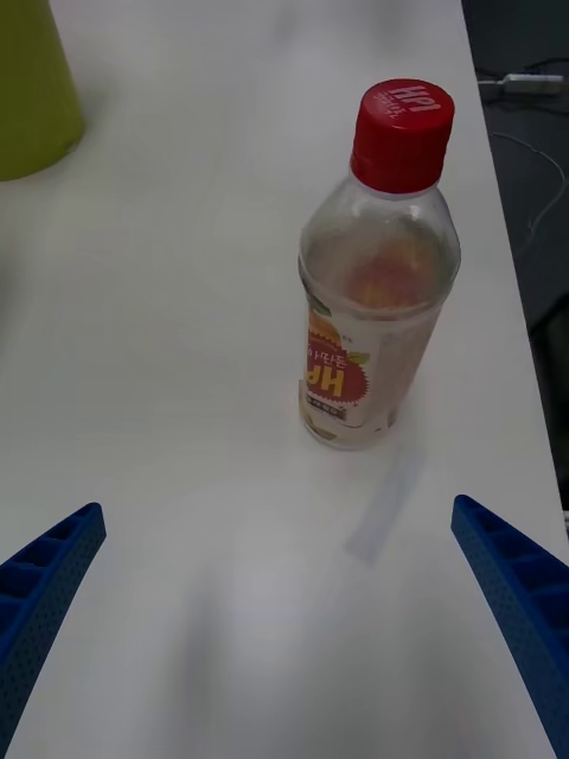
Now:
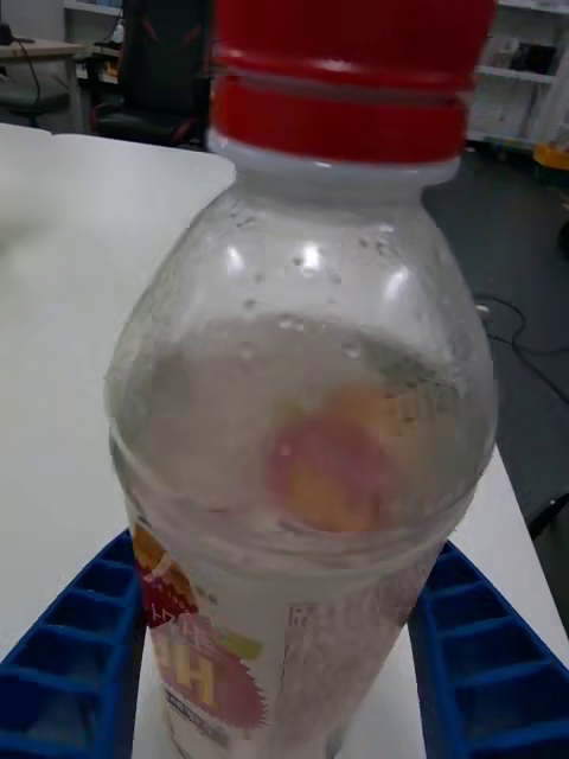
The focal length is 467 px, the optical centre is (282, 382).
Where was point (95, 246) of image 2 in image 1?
[165, 105]
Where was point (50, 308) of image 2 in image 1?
[153, 177]
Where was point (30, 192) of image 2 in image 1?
[86, 50]
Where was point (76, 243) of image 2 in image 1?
[149, 106]
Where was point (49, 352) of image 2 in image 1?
[167, 216]
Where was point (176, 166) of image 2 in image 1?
out of view
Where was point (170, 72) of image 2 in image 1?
out of view
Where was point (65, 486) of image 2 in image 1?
[213, 310]
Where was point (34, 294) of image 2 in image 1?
[137, 165]
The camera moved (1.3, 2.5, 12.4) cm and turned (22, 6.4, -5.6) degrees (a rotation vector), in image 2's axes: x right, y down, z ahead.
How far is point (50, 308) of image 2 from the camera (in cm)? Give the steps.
In image 1: (153, 177)
Lens distortion: small
With the camera's turn undone = (153, 177) rotated by (-22, -6.4, 5.6) degrees = (120, 352)
Parallax in x = 120 − 50 = 70 px
Pixels from centre = 120 − 282 = -162 px
Depth = (focal length × move right − pixels from centre × move ahead) ÷ parallax = (467 × 1.3 − (-162) × 12.4) ÷ 70 = (607.1 − (-2008.8)) ÷ 70 = 2615.9 ÷ 70 = 37.4 cm
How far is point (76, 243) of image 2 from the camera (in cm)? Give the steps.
In image 1: (149, 106)
Lens distortion: small
With the camera's turn undone = (149, 106) rotated by (-22, -6.4, 5.6) degrees = (130, 294)
Parallax in x = 130 − 76 = 54 px
Pixels from centre = 130 − 282 = -152 px
Depth = (focal length × move right − pixels from centre × move ahead) ÷ parallax = (467 × 1.3 − (-152) × 12.4) ÷ 54 = (607.1 − (-1884.8)) ÷ 54 = 2491.9 ÷ 54 = 46.1 cm
